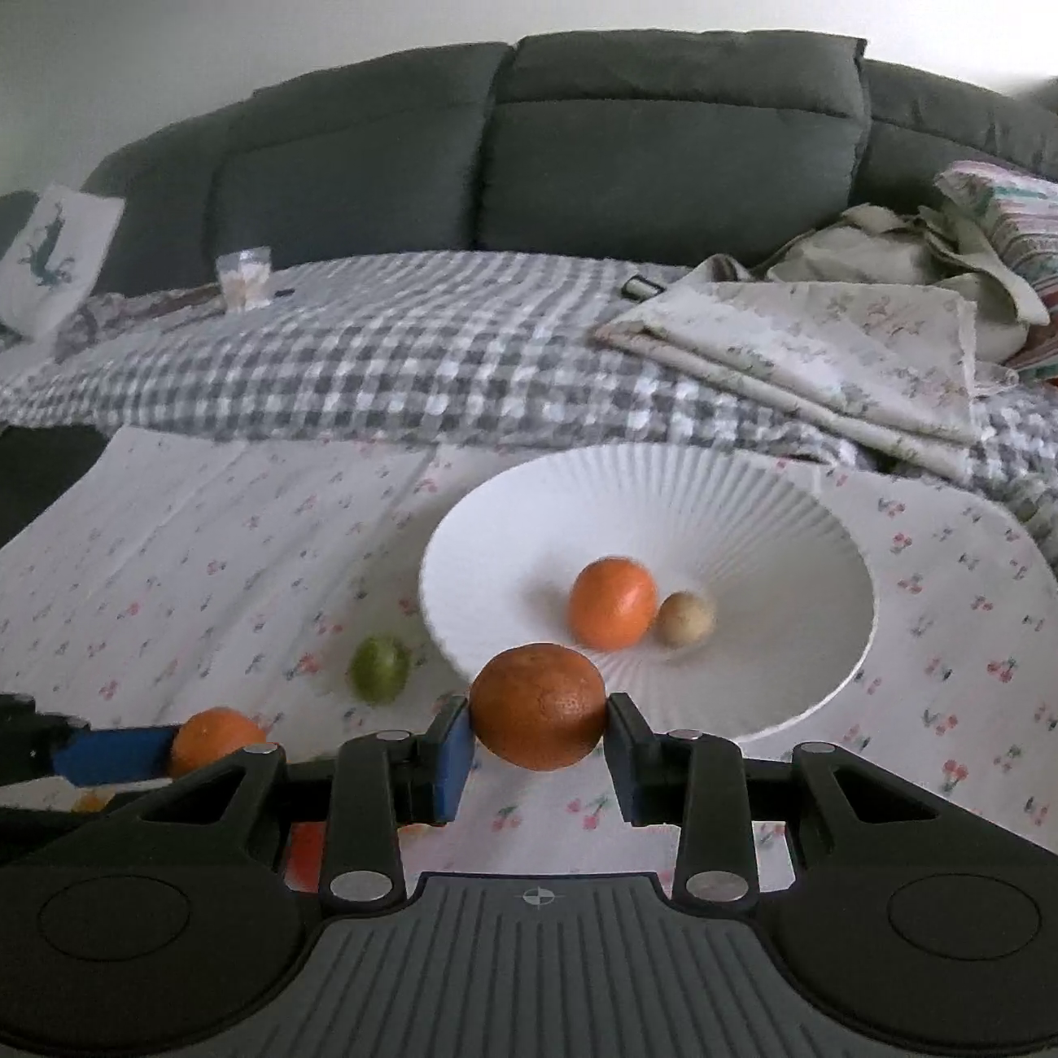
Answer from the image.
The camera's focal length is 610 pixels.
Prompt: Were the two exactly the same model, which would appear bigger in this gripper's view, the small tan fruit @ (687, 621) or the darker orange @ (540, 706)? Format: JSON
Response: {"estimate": "the darker orange"}

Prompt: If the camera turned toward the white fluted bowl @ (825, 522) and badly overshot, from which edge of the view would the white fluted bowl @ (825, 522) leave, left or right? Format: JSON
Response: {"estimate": "left"}

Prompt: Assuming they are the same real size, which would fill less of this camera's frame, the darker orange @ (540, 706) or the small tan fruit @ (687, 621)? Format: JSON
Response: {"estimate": "the small tan fruit"}

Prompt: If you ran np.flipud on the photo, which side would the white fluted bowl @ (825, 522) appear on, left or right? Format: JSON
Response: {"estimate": "right"}

